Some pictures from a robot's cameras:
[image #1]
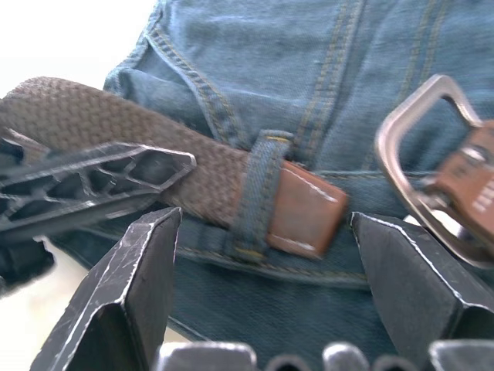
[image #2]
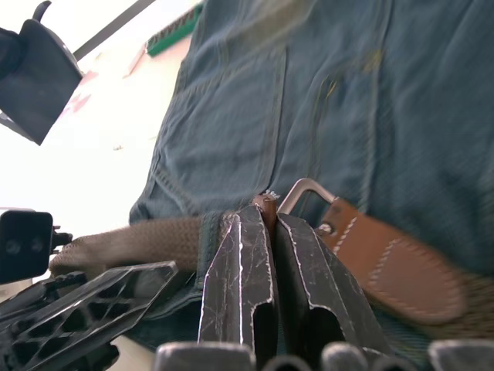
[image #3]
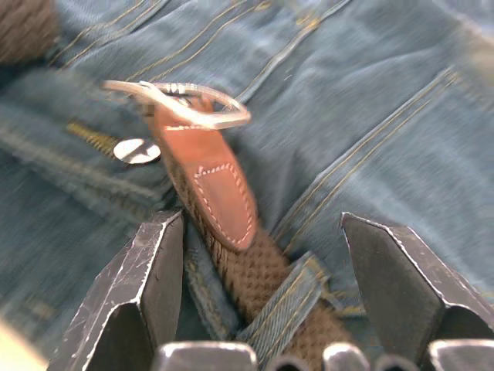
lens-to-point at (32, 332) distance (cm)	8.3
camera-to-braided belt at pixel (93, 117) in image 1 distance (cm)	13.5
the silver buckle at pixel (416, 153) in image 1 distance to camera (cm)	11.4
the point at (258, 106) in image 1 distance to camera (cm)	14.7
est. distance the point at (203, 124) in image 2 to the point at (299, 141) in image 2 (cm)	12.2
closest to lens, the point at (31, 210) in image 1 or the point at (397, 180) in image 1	point at (397, 180) in image 1
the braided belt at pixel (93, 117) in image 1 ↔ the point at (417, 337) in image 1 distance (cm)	14.3
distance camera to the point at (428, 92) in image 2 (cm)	16.1
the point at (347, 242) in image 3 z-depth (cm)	11.3
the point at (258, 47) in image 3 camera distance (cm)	16.0
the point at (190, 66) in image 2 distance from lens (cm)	37.7
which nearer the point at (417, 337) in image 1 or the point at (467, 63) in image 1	point at (417, 337) in image 1
